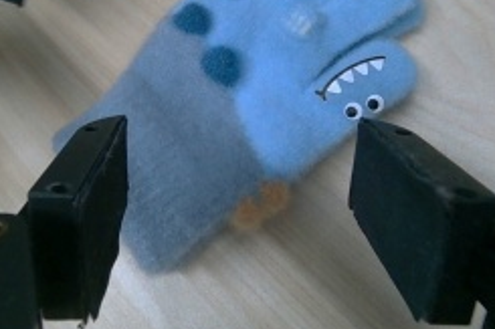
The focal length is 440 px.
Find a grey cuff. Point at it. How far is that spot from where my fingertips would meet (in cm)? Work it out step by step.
Where the fingertips would meet: pixel (232, 140), depth ~ 11.2 cm
Grey cuff: pixel (174, 138), depth ~ 14.6 cm
Ahead = object depth - fingertip depth = 14.6 - 11.2 = 3.4 cm
Right of the fingertips ~ -1.6 cm
Down from the fingertips ~ 0.1 cm
Total distance = sqrt(ahead**2 + right**2 + down**2) = sqrt(3.4**2 + (-1.6)**2 + 0.1**2) = 3.8 cm
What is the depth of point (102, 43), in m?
0.190
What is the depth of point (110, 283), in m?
0.153
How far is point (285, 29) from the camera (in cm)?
15.1
